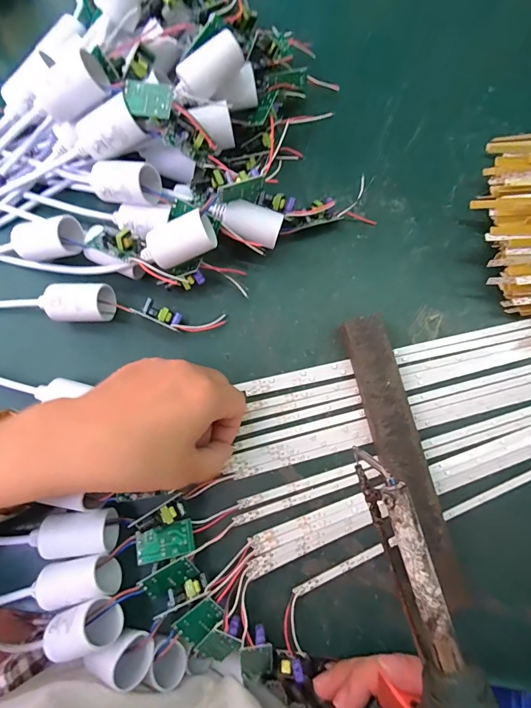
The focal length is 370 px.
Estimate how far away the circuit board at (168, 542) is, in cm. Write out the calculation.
Endpoints: (136, 551), (193, 535)
Actual size ≈ 4.1 cm
Apparent size = √((193 - 136)² + (551 - 535)²) = 59 px
Distance = focal length × actual size / apparent size = 370 × 4.1 / 59 = 25.7 cm
